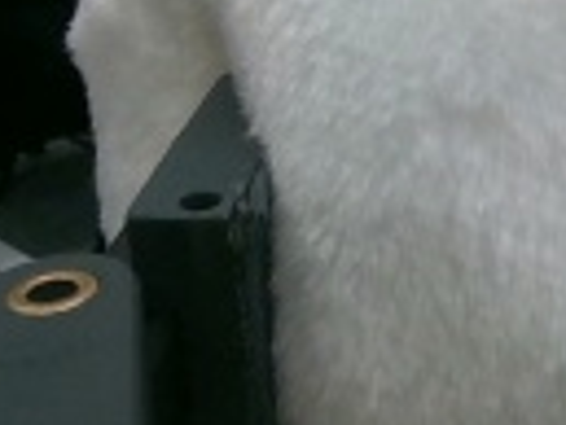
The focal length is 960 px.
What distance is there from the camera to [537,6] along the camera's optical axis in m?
0.076

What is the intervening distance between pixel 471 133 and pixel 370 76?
1.0cm

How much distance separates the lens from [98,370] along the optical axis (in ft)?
0.228

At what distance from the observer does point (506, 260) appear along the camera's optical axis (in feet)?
0.251

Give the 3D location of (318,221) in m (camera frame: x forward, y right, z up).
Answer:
(0.083, 0.003, -0.001)

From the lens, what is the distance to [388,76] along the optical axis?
80 millimetres

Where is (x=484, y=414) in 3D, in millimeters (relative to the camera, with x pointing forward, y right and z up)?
(78, 17, -17)

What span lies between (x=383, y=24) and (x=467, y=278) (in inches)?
0.90

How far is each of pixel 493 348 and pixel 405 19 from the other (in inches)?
1.13

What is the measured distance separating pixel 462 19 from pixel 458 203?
16 millimetres

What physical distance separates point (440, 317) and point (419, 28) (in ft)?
0.080

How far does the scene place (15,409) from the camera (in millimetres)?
67

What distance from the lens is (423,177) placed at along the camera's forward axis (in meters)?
0.079

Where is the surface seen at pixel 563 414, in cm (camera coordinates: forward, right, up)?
(7.5, 2.3, -1.7)

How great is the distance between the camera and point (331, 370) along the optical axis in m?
0.084

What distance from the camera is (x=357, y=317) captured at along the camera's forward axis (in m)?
0.082

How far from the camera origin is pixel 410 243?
7.9 centimetres
